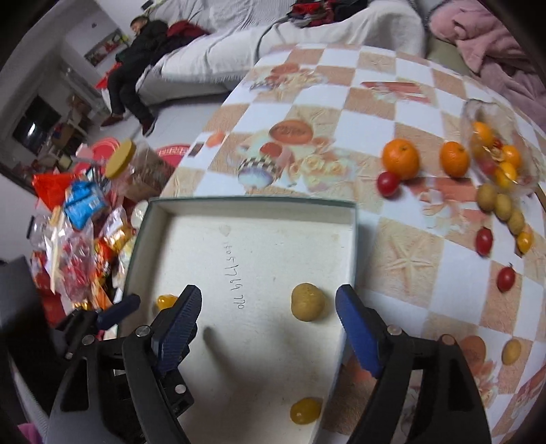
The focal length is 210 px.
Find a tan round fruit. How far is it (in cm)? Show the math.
Location: (307, 301)
Edges: (290, 302), (327, 302)
Size in pixels = 327 - 290 = 37 px
Physical size ≈ 2.6 cm
Distance = focal length * physical size / size in pixels = 210 * 2.6 / 37 = 14.8 cm
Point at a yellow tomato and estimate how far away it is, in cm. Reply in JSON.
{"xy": [304, 411], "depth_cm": 11.2}
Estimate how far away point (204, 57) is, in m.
0.766
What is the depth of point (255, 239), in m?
0.187
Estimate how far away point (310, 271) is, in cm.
16.4
